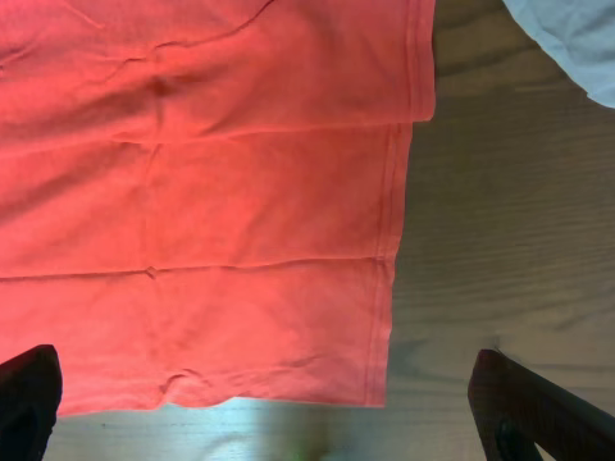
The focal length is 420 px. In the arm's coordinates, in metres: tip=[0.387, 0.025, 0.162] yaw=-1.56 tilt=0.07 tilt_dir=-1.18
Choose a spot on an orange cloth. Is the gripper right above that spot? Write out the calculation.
Orange cloth: pixel (133, 154)
Spot straight below the gripper: (249, 174)
Error right in the picture ≈ -0.069 m
Error up in the picture ≈ 0.013 m
Picture right, in the arm's axes = (cos(yaw), sin(yaw)) = (cos(-1.56), sin(-1.56)) = (0.011, -1.000)
Picture up, in the arm's axes = (-sin(yaw), cos(yaw)) = (1.000, 0.011)
Move = error right · picture right + error up · picture up = -0.069 · (0.011, -1.000) + 0.013 · (1.000, 0.011) = (0.012, 0.069) m
Target = tip + move = (0.387, 0.025) + (0.012, 0.069) = (0.399, 0.094) m
Length of the move = √(0.012² + 0.069²) = 0.070 m
Lined up (within 0.02 m)? 0.070 ≥ 0.02, so no
